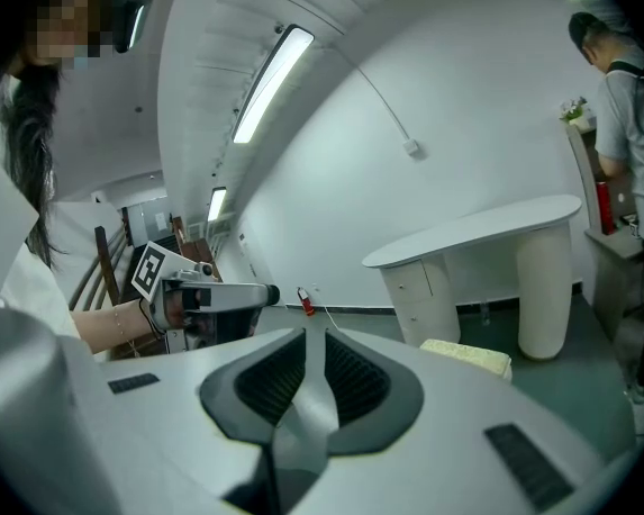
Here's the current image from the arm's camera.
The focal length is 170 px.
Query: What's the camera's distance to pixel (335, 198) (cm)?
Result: 154.1 centimeters
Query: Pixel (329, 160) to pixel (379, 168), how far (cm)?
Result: 48.7 centimeters
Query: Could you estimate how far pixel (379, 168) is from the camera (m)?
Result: 1.193 meters
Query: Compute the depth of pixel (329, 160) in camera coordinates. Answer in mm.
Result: 1428 millimeters
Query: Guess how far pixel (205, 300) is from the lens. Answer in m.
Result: 0.148 meters
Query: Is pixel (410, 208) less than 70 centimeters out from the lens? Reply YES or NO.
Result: NO
